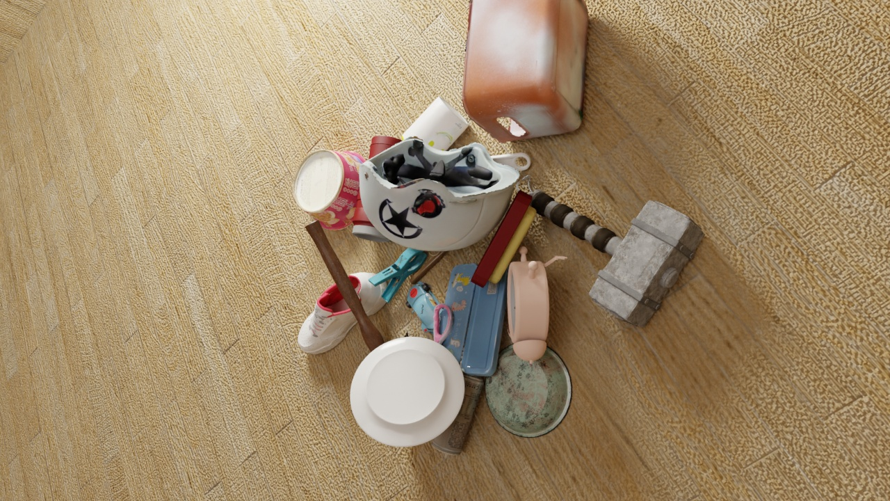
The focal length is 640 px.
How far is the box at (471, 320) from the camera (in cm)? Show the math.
Opposite edges: (476, 265), (465, 373)
Physical size across the line of sight ≈ 18.9 cm
Size in the image = √((476 − 465)² + (373 − 265)²) = 109 px
Depth = focal length × physical size / size in the image = 640 × 18.9 / 109 = 111.0 cm
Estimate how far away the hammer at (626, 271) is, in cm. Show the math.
Opposite edges: (527, 187), (675, 281)
Physical size across the line of sight ≈ 28.2 cm
Size in the image = √((675 − 527)² + (281 − 187)²) = 175 px
Depth = focal length × physical size / size in the image = 640 × 28.2 / 175 = 103.1 cm
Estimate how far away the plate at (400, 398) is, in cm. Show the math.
Opposite edges: (350, 391), (465, 391)
Physical size across the line of sight ≈ 18.6 cm
Size in the image = 465 − 350 = 115 px
Depth = focal length × physical size / size in the image = 640 × 18.6 / 115 = 103.5 cm
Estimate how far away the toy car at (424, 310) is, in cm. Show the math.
Opposite edges: (408, 291), (432, 332)
Physical size across the line of sight ≈ 9.0 cm
Size in the image = √((432 − 408)² + (332 − 291)²) = 48 px
Depth = focal length × physical size / size in the image = 640 × 9.0 / 48 = 120.0 cm
